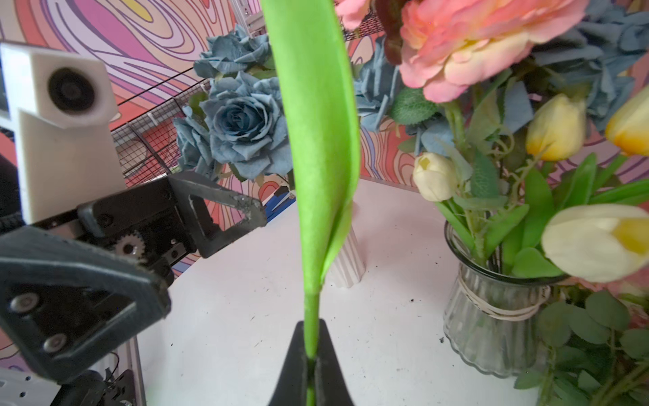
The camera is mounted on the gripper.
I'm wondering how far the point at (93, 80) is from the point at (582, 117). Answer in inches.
12.2 inches.
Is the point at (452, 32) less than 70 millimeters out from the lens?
No.
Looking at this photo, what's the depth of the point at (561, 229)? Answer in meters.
0.116 meters.
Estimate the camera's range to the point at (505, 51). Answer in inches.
4.1 inches.
